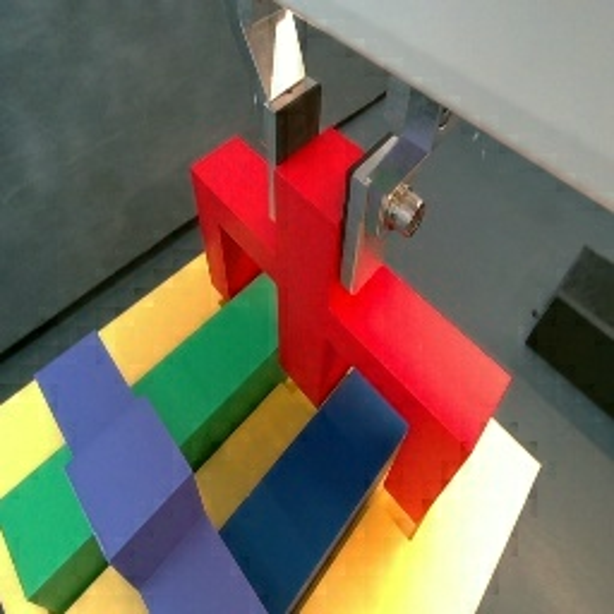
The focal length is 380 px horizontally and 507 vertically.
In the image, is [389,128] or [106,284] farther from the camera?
[389,128]

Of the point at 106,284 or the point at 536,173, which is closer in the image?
the point at 106,284

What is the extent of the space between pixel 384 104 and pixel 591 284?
0.295 m

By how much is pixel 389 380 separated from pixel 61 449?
0.493ft

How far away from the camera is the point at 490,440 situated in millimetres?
216

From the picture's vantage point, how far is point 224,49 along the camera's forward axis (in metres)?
0.371

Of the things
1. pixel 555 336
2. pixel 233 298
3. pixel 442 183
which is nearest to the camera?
pixel 233 298

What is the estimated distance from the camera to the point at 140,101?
0.328 metres

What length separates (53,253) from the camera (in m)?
0.295

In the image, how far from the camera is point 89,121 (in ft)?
1.008

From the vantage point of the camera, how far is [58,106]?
11.61 inches

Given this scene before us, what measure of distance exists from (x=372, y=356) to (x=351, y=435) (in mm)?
55

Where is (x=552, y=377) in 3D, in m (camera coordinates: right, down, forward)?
(0.207, 0.042, 0.305)

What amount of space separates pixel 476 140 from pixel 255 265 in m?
0.375

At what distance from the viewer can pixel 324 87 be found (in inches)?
17.51

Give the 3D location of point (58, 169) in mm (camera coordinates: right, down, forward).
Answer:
(-192, -84, 296)

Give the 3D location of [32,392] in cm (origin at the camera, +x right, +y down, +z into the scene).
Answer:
(-15.3, 3.5, 21.3)

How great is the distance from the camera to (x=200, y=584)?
136mm

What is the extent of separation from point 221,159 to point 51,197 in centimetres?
18.7

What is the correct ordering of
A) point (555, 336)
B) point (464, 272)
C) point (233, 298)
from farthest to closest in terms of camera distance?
point (464, 272) > point (555, 336) > point (233, 298)

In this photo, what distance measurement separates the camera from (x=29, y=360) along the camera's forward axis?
0.930ft

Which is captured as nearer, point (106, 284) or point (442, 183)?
point (106, 284)

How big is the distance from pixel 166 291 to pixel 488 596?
24.9 centimetres
